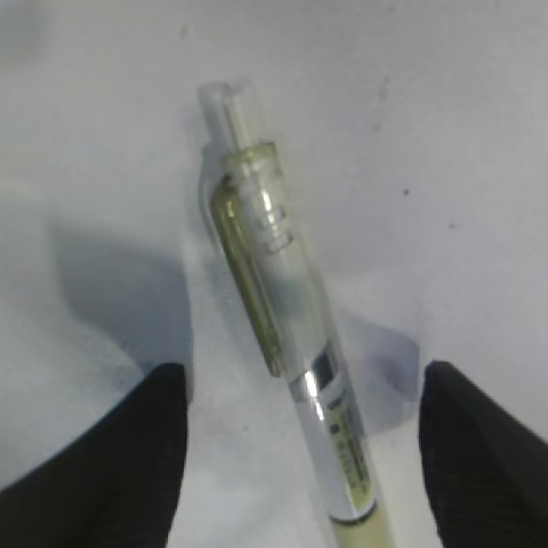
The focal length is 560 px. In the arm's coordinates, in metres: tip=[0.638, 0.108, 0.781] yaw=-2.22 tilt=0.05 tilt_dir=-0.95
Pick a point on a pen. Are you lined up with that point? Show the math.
Pen: pixel (287, 331)
Where the gripper would land: (303, 403)
Error right in the image: about -0.003 m
Error up in the image: about 0.019 m
Image right, in the arm's axes = (cos(yaw), sin(yaw)) = (cos(-2.22), sin(-2.22)) = (-0.605, -0.797)
Image up, in the arm's axes = (-sin(yaw), cos(yaw)) = (0.797, -0.605)
Move = error right * image right + error up * image up = -0.003 * (-0.605, -0.797) + 0.019 * (0.797, -0.605) = (0.017, -0.009) m
Target = tip + move = (0.638, 0.108) + (0.017, -0.009) = (0.655, 0.099) m
Length of the move = sqrt(0.017^2 + (-0.009)^2) = 0.019 m
Lined up (within 0.02 m)? 0.019 < 0.02, so yes
